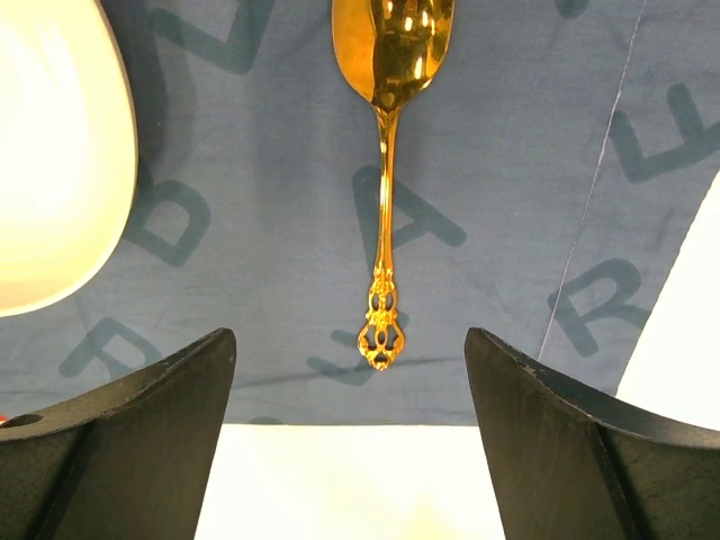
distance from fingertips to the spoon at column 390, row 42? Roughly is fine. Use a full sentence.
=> The distance from the fingertips to the spoon at column 390, row 42 is 10 centimetres.
